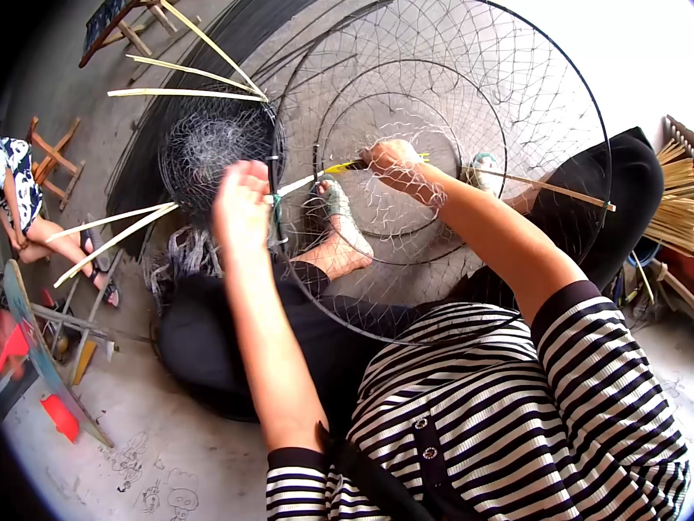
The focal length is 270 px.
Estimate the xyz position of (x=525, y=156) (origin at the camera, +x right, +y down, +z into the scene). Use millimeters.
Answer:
(260, -157, 309)

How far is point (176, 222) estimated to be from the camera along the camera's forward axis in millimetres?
646

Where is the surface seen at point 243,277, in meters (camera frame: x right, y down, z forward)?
(-0.123, 0.019, 0.298)

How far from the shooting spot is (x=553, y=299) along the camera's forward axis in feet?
0.550

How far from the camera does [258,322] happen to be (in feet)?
0.950

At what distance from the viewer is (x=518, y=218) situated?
0.753 feet

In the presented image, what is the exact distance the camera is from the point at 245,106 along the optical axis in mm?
491

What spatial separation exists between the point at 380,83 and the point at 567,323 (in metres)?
0.598

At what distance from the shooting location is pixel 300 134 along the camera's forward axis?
577mm

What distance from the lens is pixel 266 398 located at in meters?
0.277

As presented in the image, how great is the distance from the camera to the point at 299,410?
284mm

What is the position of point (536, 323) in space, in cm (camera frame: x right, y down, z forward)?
(16.2, 5.5, 18.3)

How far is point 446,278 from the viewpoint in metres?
0.585
